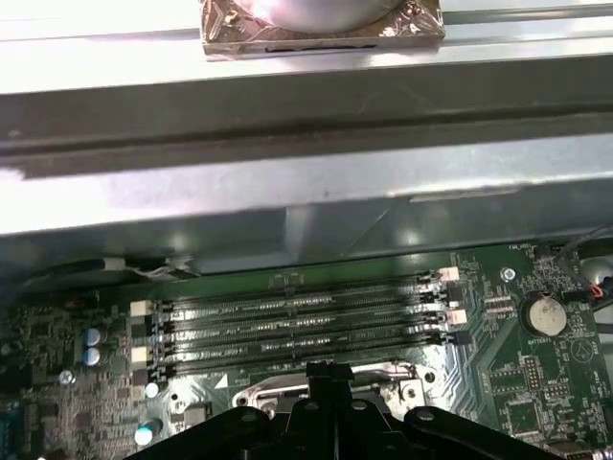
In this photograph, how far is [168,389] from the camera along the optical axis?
185mm

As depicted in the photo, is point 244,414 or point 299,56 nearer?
point 244,414

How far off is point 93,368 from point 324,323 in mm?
116

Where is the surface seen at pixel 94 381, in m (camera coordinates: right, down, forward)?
(-0.104, 0.072, 0.183)

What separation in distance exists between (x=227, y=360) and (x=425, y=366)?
0.10 metres

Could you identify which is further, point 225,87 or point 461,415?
point 461,415

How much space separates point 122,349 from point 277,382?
0.08m

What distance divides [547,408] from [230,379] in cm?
16.3

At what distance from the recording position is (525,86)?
54 millimetres

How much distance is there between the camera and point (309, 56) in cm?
25.0

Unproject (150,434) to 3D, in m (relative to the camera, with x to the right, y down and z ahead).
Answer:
(-0.072, 0.092, 0.173)

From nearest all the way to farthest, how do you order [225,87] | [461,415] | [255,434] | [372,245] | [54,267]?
1. [225,87]
2. [255,434]
3. [54,267]
4. [372,245]
5. [461,415]

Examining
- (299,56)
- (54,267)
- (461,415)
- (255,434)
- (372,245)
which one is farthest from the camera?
(299,56)

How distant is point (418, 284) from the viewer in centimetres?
19.8

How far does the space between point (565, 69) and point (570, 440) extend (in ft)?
0.69

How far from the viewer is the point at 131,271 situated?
16.9cm

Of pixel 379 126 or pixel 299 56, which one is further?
pixel 299 56

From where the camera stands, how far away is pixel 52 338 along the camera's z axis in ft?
0.61

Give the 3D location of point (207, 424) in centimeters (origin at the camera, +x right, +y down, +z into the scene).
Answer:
(-2.7, 5.1, 10.1)

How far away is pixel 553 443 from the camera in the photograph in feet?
0.62

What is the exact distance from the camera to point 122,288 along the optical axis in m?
0.19

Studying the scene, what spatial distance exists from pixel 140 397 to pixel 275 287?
3.31 inches

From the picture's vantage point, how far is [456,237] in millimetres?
172
